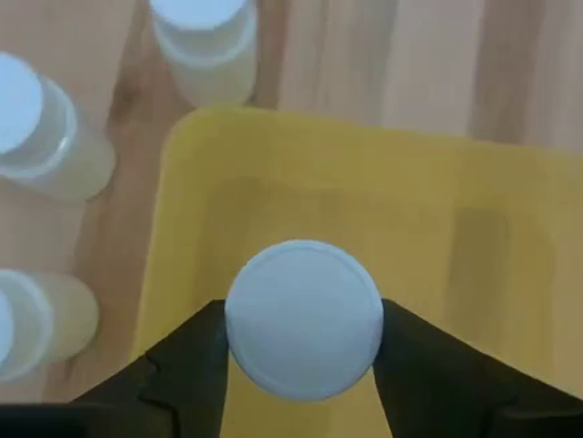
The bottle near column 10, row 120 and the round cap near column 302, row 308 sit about 11.4 cm from each other.
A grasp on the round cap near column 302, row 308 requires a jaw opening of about 3.4 cm.
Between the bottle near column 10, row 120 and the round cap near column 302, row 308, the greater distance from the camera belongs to the bottle.
